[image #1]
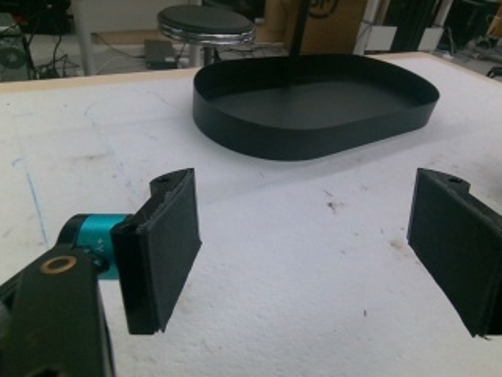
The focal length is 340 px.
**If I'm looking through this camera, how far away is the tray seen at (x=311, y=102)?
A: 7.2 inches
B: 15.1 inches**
B: 15.1 inches

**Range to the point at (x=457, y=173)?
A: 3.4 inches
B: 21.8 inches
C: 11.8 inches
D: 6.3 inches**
C: 11.8 inches

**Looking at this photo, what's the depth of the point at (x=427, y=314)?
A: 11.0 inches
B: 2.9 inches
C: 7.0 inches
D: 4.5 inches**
C: 7.0 inches

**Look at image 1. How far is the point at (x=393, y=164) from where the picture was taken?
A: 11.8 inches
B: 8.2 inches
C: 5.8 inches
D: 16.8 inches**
A: 11.8 inches

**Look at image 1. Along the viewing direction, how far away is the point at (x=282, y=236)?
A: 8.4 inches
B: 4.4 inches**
A: 8.4 inches

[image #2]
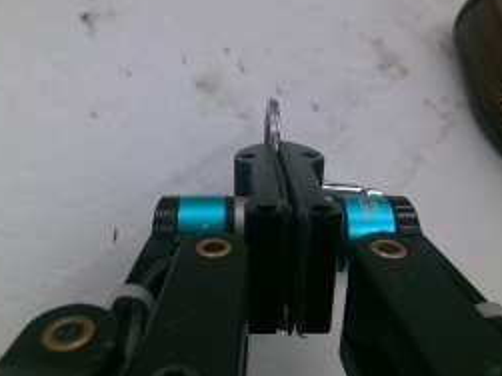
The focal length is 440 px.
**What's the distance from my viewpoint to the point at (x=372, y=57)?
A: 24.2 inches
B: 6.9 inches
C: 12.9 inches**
B: 6.9 inches

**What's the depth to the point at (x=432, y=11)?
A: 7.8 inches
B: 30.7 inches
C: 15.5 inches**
A: 7.8 inches

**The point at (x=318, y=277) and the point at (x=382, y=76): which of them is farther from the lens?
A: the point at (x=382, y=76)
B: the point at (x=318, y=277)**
A: the point at (x=382, y=76)

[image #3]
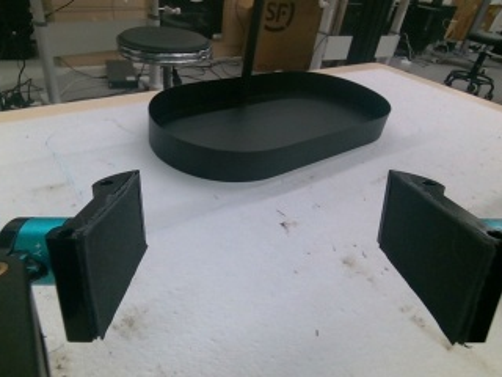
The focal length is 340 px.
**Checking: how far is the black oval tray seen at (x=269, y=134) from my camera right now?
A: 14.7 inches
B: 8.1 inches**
A: 14.7 inches

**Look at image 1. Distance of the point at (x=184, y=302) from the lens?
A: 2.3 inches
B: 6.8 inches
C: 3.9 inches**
B: 6.8 inches

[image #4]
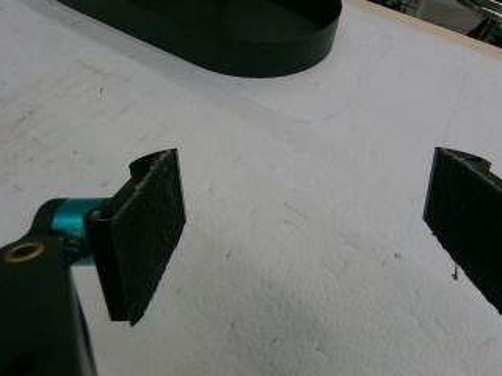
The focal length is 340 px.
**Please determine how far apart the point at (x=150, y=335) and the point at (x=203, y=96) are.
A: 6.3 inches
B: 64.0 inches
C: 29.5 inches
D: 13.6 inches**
A: 6.3 inches

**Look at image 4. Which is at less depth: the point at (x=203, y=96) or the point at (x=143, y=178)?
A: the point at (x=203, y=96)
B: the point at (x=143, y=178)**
B: the point at (x=143, y=178)

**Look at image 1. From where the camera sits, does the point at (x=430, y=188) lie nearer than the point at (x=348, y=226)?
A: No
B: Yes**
B: Yes

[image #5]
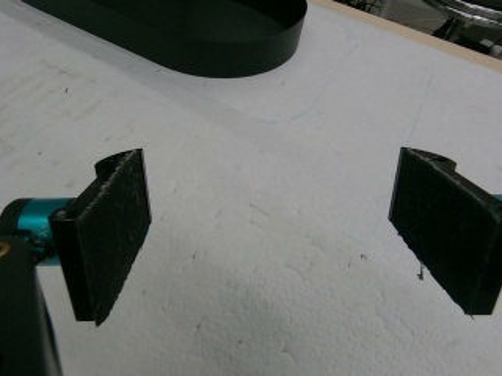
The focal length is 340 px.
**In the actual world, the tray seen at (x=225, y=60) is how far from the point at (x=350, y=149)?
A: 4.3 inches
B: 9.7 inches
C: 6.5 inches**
A: 4.3 inches

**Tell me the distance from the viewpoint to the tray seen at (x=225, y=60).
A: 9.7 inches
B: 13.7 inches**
A: 9.7 inches

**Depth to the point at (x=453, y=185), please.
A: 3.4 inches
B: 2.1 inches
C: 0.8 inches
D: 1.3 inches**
A: 3.4 inches

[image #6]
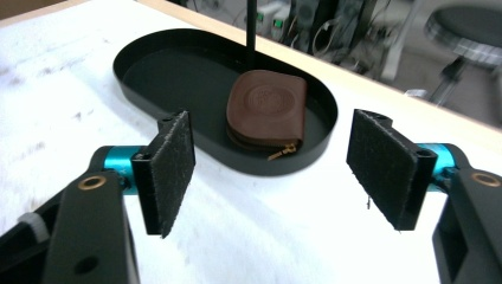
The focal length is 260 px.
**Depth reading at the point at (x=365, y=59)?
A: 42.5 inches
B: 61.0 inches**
B: 61.0 inches

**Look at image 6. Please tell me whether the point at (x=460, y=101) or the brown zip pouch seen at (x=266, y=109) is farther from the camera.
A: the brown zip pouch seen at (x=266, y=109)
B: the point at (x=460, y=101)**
B: the point at (x=460, y=101)

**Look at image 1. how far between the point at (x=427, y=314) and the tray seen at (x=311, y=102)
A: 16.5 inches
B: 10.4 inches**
B: 10.4 inches

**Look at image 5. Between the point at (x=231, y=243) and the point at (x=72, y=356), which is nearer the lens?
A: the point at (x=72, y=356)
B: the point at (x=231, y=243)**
A: the point at (x=72, y=356)

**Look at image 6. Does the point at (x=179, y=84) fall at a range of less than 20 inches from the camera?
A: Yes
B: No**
A: Yes

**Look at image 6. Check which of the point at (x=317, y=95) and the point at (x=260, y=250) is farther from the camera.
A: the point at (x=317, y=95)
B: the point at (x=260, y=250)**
A: the point at (x=317, y=95)

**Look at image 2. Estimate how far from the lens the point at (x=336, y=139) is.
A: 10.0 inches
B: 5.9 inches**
B: 5.9 inches

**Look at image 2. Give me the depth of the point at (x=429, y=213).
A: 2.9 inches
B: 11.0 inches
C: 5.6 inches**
C: 5.6 inches

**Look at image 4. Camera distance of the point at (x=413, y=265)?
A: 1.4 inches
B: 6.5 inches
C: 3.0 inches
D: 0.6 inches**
B: 6.5 inches

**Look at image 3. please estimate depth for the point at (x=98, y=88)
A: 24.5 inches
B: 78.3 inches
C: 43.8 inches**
B: 78.3 inches

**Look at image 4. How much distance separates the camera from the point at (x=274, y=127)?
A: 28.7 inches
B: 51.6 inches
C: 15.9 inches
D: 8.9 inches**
D: 8.9 inches

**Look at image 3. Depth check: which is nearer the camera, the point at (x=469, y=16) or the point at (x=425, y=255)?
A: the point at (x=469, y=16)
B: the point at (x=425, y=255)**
B: the point at (x=425, y=255)

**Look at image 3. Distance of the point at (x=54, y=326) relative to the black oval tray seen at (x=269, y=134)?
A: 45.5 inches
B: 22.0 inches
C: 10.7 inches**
C: 10.7 inches

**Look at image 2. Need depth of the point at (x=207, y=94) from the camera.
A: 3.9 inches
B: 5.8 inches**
B: 5.8 inches

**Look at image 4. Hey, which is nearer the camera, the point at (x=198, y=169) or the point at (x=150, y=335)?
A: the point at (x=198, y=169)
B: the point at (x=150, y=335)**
B: the point at (x=150, y=335)

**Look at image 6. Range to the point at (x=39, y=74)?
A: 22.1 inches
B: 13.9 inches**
B: 13.9 inches

